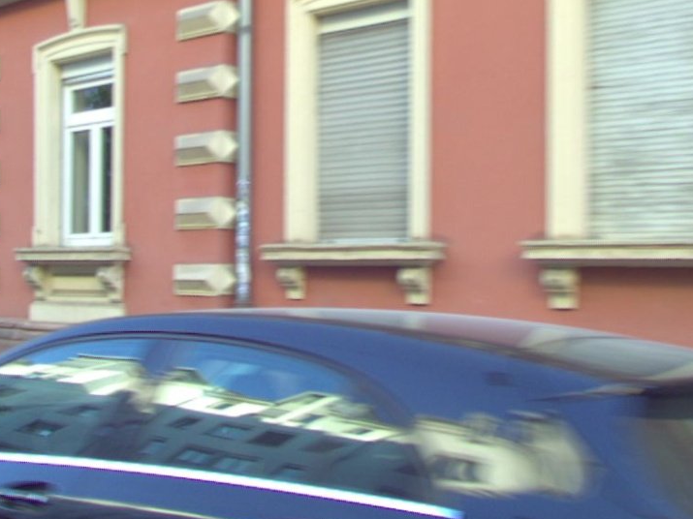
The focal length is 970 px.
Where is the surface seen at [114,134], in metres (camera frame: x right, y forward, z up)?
(-2.12, 8.68, 1.12)

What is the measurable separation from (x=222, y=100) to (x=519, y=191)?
2710 mm

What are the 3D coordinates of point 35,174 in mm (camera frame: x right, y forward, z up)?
(-3080, 9346, 816)

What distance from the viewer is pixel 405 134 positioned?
7.29 metres

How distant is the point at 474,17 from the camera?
678 cm

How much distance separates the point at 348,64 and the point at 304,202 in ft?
3.66

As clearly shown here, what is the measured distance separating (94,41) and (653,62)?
16.8 ft

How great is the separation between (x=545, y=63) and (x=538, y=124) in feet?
1.28

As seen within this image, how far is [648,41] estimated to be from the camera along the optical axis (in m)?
6.25

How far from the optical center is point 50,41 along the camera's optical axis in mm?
9285

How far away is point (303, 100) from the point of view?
7701mm

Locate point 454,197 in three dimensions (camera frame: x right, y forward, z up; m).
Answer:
(0.74, 6.87, 0.43)

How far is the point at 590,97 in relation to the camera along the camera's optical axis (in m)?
6.46

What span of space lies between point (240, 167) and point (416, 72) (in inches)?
65.9

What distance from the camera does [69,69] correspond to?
938 cm

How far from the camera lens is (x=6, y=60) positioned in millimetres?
9680

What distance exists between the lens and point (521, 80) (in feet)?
21.6

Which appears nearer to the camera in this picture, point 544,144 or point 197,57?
point 544,144

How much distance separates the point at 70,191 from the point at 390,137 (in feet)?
12.1

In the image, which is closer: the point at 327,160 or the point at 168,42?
the point at 327,160

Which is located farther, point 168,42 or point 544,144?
point 168,42

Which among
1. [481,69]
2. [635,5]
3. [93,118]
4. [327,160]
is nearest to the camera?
[635,5]

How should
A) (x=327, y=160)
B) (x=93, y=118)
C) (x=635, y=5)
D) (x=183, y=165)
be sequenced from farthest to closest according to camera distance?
1. (x=93, y=118)
2. (x=183, y=165)
3. (x=327, y=160)
4. (x=635, y=5)
